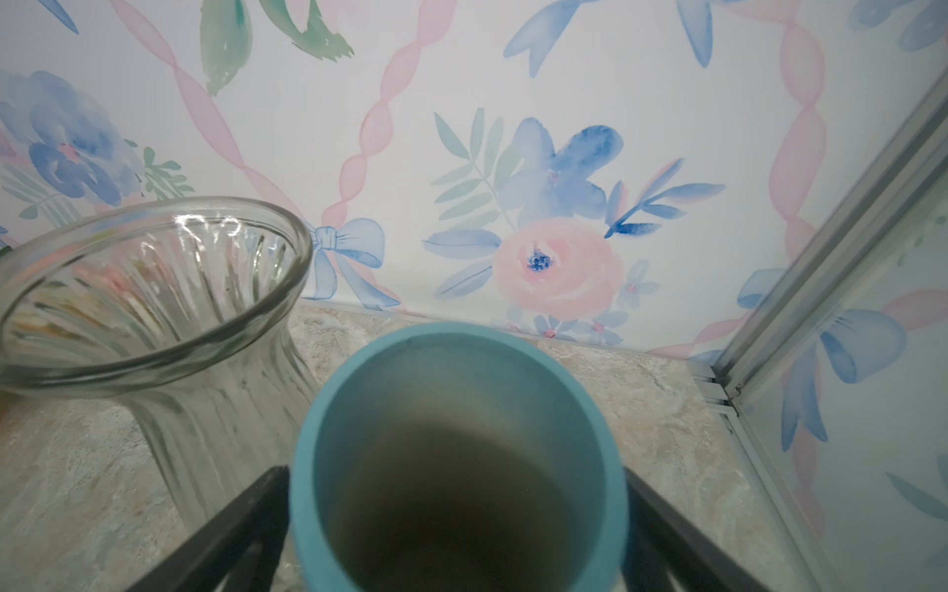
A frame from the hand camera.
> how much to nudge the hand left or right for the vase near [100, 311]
Left: 0.123 m
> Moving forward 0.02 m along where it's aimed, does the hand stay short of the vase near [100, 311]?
Yes
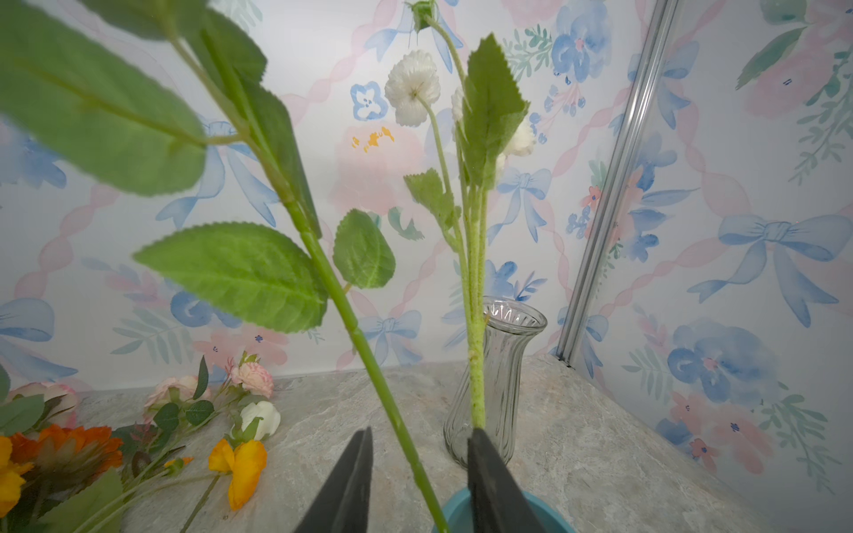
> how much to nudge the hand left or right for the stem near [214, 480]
Left: 0.236 m
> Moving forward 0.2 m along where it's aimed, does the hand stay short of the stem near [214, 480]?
No
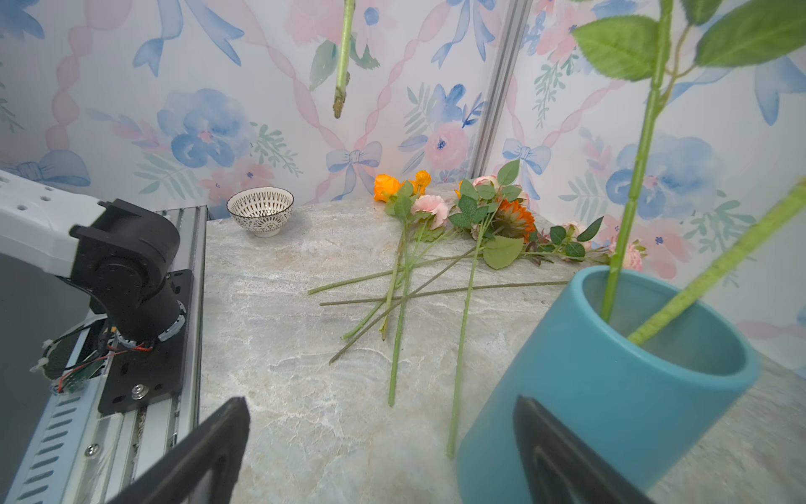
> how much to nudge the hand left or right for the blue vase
Right: 0.110 m
